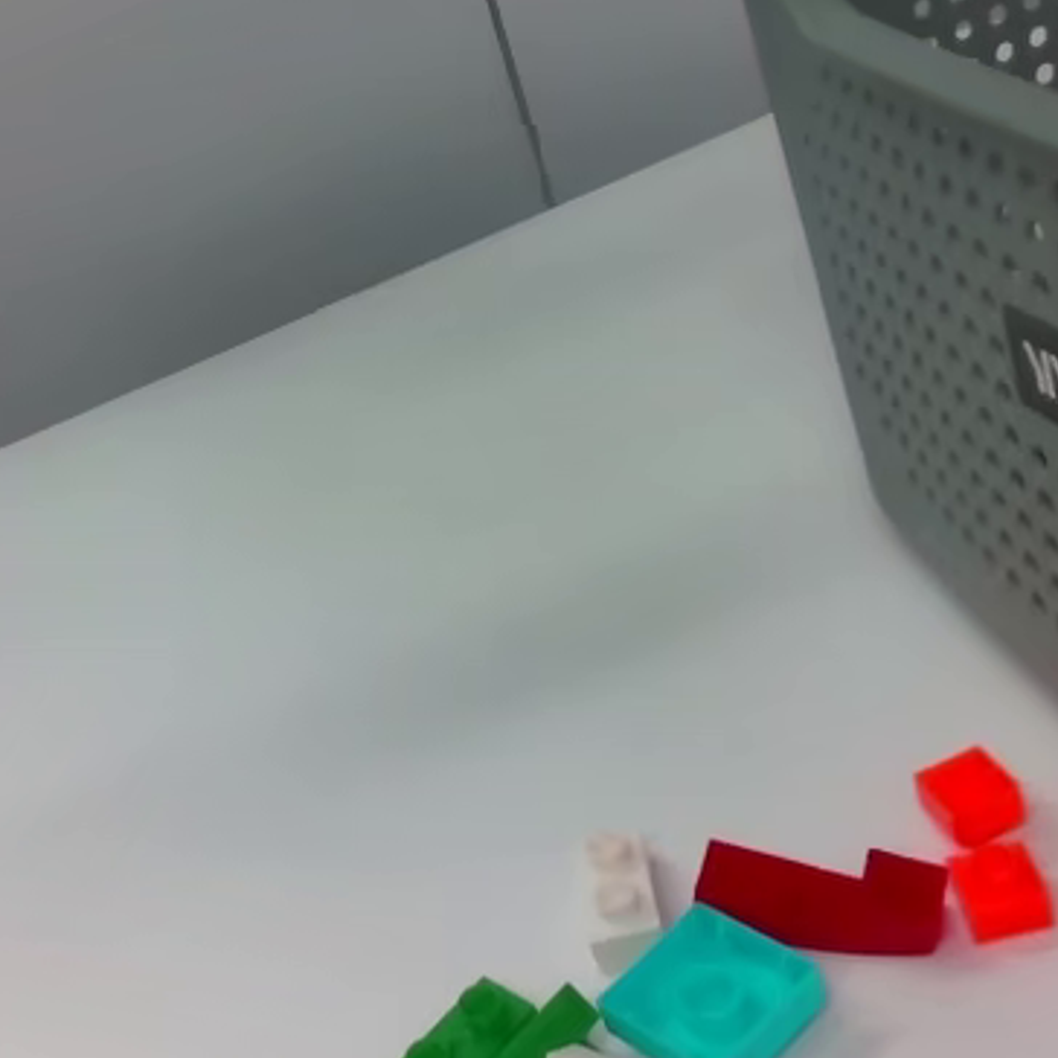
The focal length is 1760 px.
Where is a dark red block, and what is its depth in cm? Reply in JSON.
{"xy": [809, 908], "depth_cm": 35.7}
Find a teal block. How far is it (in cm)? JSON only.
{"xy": [719, 995], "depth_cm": 34.4}
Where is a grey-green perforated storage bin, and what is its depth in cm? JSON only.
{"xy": [1030, 114], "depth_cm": 27.8}
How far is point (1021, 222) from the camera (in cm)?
30.2
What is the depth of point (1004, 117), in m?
0.28
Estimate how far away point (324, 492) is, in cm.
58.6
